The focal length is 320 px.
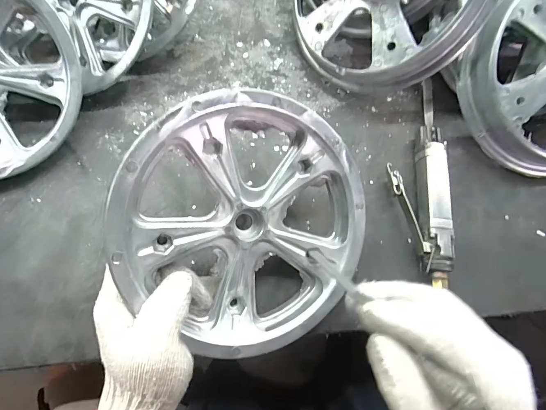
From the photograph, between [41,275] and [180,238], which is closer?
[180,238]

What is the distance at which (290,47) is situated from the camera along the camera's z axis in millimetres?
405

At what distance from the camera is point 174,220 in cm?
26.1

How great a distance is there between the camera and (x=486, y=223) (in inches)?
13.41

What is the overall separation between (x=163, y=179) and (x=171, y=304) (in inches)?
6.47

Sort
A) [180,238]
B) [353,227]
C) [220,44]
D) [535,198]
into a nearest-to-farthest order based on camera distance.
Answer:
[180,238], [353,227], [535,198], [220,44]

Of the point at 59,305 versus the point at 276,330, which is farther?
the point at 59,305

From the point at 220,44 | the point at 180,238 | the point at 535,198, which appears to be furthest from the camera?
the point at 220,44

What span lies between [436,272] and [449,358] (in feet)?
0.497

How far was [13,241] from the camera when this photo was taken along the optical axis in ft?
1.071

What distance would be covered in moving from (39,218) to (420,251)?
397mm

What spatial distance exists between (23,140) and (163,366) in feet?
1.020

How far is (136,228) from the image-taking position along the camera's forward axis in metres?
0.232

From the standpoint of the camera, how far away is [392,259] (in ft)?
1.074

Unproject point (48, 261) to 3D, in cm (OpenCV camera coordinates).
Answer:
(-23.0, 5.8, 32.5)

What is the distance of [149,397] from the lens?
0.223 m

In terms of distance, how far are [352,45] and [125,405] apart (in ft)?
1.457

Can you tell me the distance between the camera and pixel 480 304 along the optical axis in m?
0.317

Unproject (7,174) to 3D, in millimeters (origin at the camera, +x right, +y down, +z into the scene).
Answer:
(-278, -32, 331)

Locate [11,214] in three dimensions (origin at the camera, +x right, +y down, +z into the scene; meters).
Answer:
(-0.276, 0.010, 0.335)

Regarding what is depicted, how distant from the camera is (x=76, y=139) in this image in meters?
0.365

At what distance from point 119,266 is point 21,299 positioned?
0.546 ft

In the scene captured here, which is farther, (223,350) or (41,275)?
(41,275)
